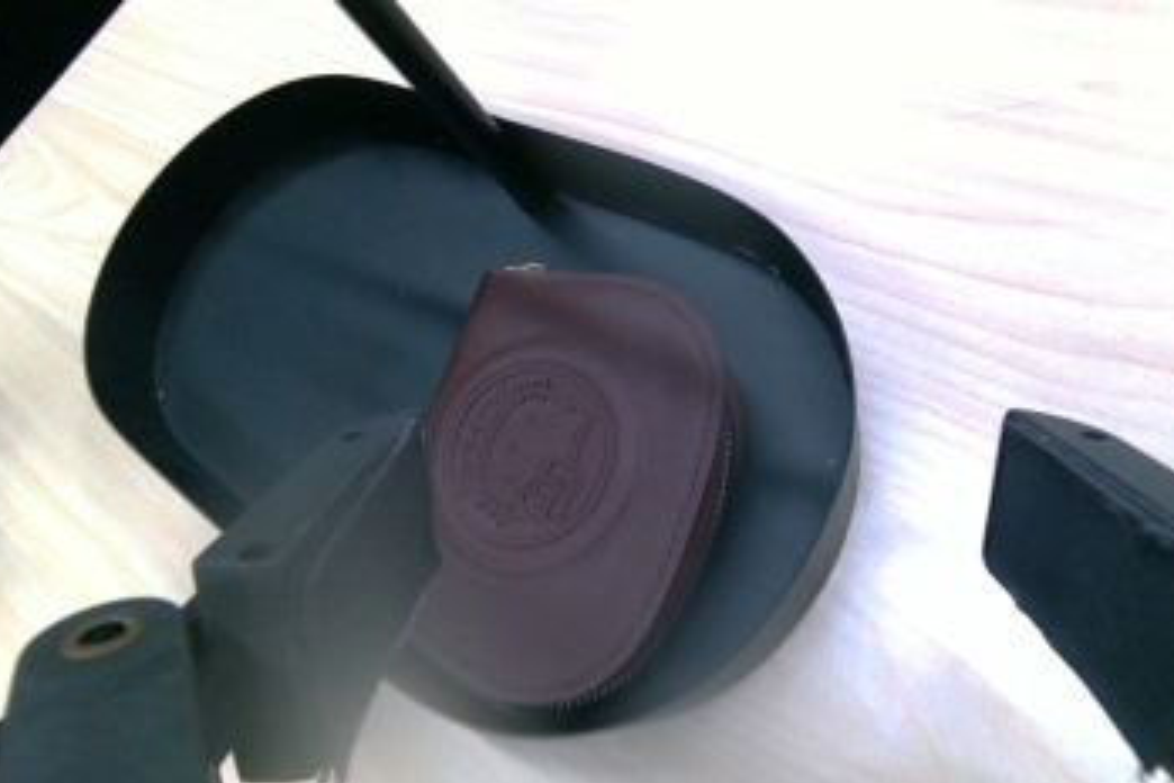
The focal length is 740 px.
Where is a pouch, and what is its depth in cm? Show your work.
Position in the image: (581, 474)
Edge pixels: (564, 707), (592, 276)
Span in pixels = sqrt((592 - 564)**2 + (707 - 276)**2) = 432 px
Actual span ~ 10.5 cm
Distance from the camera = focal length * actual span / span in pixels = 740 * 10.5 / 432 = 18.0 cm
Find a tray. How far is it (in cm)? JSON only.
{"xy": [146, 275], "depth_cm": 29.1}
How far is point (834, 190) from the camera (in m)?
0.221
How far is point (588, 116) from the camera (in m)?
0.265
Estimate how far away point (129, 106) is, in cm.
37.5
